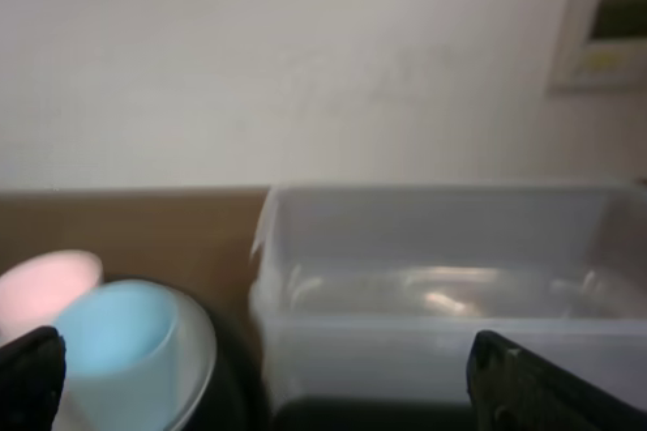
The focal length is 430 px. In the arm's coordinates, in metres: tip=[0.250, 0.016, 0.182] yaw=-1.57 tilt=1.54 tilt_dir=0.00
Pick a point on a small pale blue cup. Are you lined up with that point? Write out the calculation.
Small pale blue cup: pixel (115, 325)
Spot straight below the gripper: below the image
Gap right in the image ≈ -0.108 m
Gap up in the image ≈ 0.147 m
Image right, in the arm's axes = (cos(yaw), sin(yaw)) = (cos(-1.57), sin(-1.57)) = (0.001, -1.000)
Image up, in the arm's axes = (-sin(yaw), cos(yaw)) = (1.000, 0.001)
Move = gap right × image right + gap up × image up = -0.108 × (0.001, -1.000) + 0.147 × (1.000, 0.001) = (0.147, 0.108) m
Goal = tip + move = (0.250, 0.016) + (0.147, 0.108) = (0.397, 0.124) m
Distance to move = √(0.147² + 0.108²) = 0.182 m
Lined up (within 0.02 m)? 0.182 ≥ 0.02, so no
